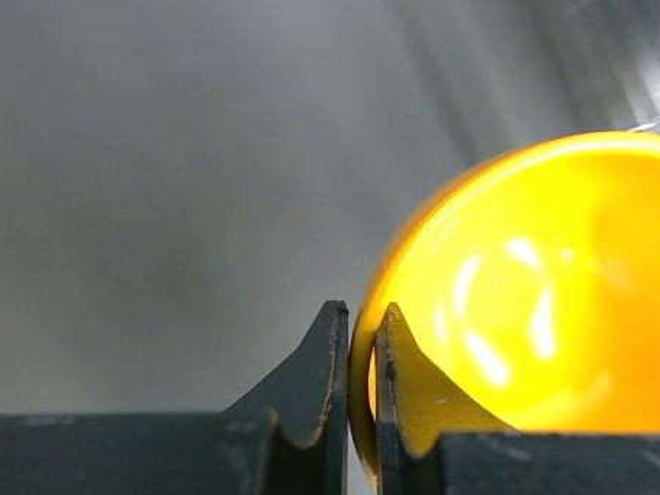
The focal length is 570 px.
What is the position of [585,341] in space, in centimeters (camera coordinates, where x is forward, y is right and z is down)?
(16.9, 7.8, 2.9)

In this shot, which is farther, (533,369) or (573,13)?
(573,13)

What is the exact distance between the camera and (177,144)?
10.31 inches

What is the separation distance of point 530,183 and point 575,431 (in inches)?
4.98

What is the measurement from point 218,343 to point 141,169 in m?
0.088

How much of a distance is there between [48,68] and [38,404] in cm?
15.4

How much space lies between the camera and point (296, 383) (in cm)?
9.2

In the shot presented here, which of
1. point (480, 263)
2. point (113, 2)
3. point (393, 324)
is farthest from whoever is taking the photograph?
point (113, 2)

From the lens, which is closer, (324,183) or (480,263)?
(480,263)

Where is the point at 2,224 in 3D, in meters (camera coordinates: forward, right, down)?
(0.262, -0.148, -0.011)

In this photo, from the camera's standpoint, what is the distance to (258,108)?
0.262 metres

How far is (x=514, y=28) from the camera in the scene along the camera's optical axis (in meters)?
0.263

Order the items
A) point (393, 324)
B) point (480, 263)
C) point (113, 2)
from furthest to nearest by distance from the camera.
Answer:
point (113, 2) → point (480, 263) → point (393, 324)

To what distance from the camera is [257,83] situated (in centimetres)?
26.1

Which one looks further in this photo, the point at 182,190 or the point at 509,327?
the point at 182,190

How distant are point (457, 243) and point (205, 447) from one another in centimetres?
13.4

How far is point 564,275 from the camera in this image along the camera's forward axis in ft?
0.551

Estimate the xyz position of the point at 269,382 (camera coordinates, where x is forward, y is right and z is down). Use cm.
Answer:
(9.4, -1.0, 2.2)

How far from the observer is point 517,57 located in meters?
0.264

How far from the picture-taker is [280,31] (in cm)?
25.9

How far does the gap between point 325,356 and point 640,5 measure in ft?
0.843

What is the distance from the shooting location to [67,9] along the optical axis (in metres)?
0.254

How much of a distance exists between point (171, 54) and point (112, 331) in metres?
0.130
